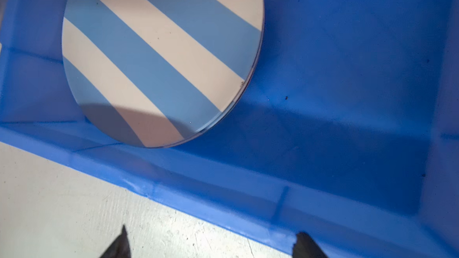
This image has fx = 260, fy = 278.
Query: Does the TCP fall short of the blue-and-white striped plate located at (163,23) after 20 in along its heading?
Result: nope
Query: Relative to my gripper, is the blue-and-white striped plate on the left or the right?
Result: left
